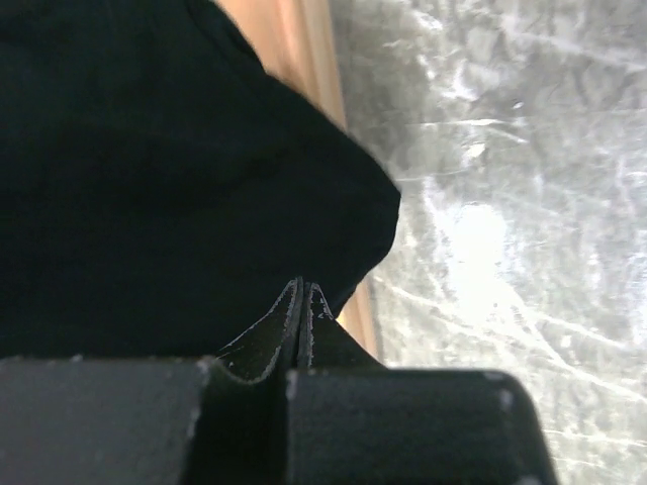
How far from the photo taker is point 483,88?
0.242 meters

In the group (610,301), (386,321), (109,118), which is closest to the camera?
(109,118)

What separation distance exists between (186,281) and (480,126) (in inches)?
7.96

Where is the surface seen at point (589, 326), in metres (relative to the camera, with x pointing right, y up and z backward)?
(0.173, -0.053, -0.253)

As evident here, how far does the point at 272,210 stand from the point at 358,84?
0.368 feet

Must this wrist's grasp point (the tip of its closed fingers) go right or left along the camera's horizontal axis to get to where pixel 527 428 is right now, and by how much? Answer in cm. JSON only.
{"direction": "right", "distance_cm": 2.2}

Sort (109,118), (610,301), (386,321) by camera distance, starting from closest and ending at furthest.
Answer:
1. (109,118)
2. (610,301)
3. (386,321)

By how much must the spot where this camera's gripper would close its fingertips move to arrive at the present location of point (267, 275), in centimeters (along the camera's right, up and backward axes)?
(-2.7, 0.0, -8.7)

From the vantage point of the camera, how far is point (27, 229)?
19.6cm

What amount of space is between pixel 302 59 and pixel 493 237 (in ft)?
0.554

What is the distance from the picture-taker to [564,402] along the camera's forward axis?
27.5 cm

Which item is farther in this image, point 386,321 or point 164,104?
point 386,321

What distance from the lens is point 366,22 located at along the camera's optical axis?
0.859 feet

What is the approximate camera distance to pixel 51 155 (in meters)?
0.200

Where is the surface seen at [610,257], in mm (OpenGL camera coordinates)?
(174, -7, -237)

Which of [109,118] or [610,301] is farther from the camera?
[610,301]

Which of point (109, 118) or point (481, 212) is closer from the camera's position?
point (109, 118)

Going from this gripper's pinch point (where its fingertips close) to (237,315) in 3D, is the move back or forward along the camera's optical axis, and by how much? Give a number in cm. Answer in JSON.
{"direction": "forward", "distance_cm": 7.6}

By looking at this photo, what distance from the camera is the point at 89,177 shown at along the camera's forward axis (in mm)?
208

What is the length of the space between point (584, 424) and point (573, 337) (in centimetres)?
6.7

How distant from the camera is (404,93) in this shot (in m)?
0.264

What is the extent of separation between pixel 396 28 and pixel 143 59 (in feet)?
0.516

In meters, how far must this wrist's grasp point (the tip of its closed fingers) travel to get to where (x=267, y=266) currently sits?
0.092

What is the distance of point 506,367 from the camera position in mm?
287

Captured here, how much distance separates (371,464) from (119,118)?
233 mm

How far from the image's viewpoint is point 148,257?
21.7cm

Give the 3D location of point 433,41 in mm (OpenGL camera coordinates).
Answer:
(70, 128, -247)
